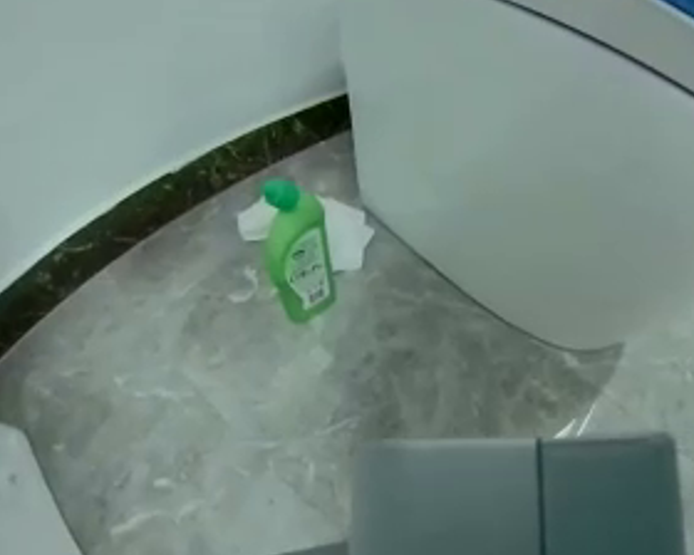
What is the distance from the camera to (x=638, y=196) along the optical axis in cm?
29.7

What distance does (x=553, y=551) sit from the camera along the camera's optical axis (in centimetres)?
5.1

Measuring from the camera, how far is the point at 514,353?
54.0 centimetres

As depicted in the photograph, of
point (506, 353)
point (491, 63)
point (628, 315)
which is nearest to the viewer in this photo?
point (491, 63)

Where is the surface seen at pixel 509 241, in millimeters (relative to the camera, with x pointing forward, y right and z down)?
(473, 211, -54)

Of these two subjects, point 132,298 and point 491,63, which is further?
point 132,298

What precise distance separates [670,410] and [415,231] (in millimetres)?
544

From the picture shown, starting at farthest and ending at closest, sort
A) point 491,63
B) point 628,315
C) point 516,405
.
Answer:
point 516,405
point 628,315
point 491,63

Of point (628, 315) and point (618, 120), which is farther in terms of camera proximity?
point (628, 315)

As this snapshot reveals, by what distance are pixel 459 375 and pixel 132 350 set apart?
0.51 meters

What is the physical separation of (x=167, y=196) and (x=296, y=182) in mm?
254

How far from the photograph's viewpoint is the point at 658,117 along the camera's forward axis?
24.4cm

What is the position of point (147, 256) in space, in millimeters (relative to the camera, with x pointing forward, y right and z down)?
(721, -371, -47)

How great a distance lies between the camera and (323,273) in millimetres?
563

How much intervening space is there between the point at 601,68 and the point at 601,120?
48 mm

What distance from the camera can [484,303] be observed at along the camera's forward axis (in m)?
0.59

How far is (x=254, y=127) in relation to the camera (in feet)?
2.60

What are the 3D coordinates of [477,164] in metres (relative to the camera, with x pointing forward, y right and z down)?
(0.448, 0.153, -0.145)

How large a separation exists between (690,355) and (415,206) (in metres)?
0.59

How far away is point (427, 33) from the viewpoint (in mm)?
401

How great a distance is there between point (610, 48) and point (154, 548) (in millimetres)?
721

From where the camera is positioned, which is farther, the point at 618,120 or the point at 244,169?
the point at 244,169

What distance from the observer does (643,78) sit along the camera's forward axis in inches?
9.38
